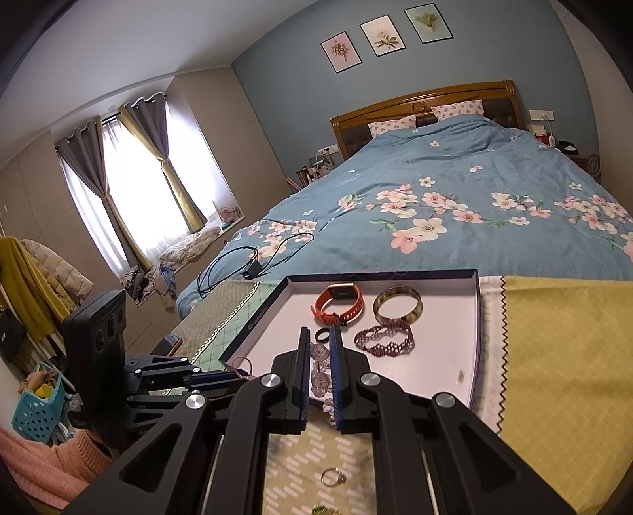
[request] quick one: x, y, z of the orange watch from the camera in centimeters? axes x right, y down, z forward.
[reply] (3.7, 2.3, 34.1)
